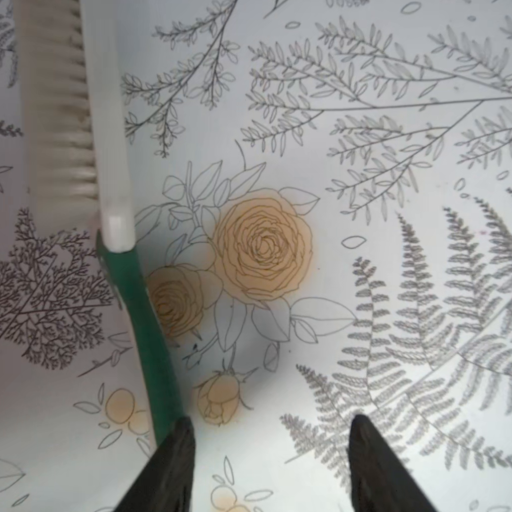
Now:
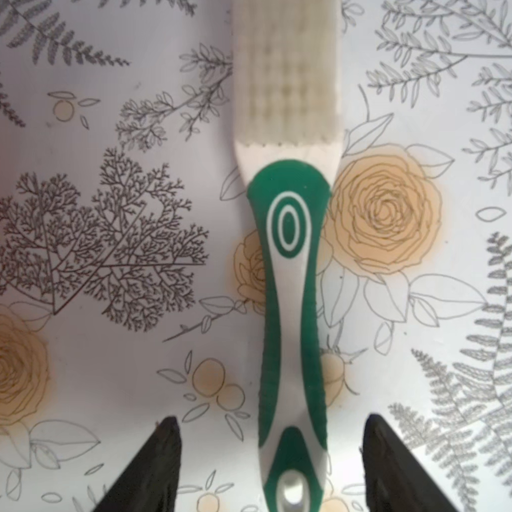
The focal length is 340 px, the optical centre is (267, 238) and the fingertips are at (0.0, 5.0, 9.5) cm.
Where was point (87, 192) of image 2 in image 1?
[4, 248]
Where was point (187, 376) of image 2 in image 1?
[101, 406]
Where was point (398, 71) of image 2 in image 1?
[267, 126]
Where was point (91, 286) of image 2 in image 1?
[11, 332]
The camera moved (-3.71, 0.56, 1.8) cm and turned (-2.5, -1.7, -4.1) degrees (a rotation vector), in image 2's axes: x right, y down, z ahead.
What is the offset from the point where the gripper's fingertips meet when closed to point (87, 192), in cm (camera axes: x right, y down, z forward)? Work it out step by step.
Same point in image 1: (4, 248)
Lens distortion: small
Corrected for the turn = (4, 248) rotated by (2.5, 1.7, 4.1) degrees = (20, 215)
Shift in x = 20 − 87 = -67 px
Pixels from centre = 20 − 267 = -247 px
Depth = (focal length × move right − pixels from centre × move ahead) ÷ shift = (340 × (-3.71) − (-247) × 1.8) ÷ (-67) = (-1261.4 − (-444.6)) ÷ (-67) = -816.8 ÷ (-67) = 12.2 cm
Right of the camera = (x − centre x) × depth ÷ focal length = (87 − 267) × 12.2 ÷ 340 = -6.5 cm
Down from the camera = (y − centre y) × depth ÷ focal length = (192 − 238) × 12.2 ÷ 340 = -1.7 cm
Offset = (right, down, depth) − fingertips = (-6.5, -1.7, 12.2) − (0.0, 5.0, 9.5) = (-6.5, -6.7, 2.7) cm
Between the fingers? no
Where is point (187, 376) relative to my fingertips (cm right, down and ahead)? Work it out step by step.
Same point in image 1: (101, 406)
Lens distortion: small
Corrected for the turn = (101, 406) rotated by (2.5, 1.7, 4.1) degrees = (106, 374)
Shift in x = 106 − 187 = -81 px
Pixels from centre = 106 − 267 = -161 px
Depth = (focal length × move right − pixels from centre × move ahead) ÷ shift = (340 × (-3.71) − (-161) × 1.8) ÷ (-81) = (-1261.4 − (-289.8)) ÷ (-81) = -971.6 ÷ (-81) = 12.0 cm
Right of the camera ≈ -2.8 cm
Down from the camera ≈ 4.6 cm
Offset = (right, down, depth) − fingertips = (-2.8, 4.6, 12.0) − (0.0, 5.0, 9.5) = (-2.8, -0.4, 2.5) cm
Between the fingers? no
